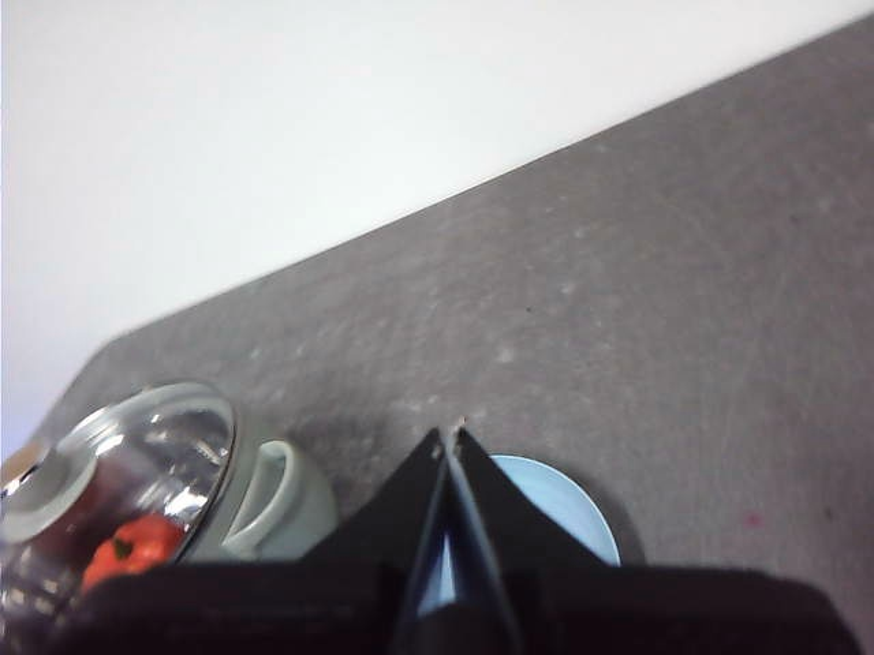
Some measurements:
| pre-approach gripper alignment for the pumpkin at 130,550 (centimeters) | 21 left, then 22 down |
| fingertip advance needed to reach the pumpkin at 130,550 (centimeters) | 22 |
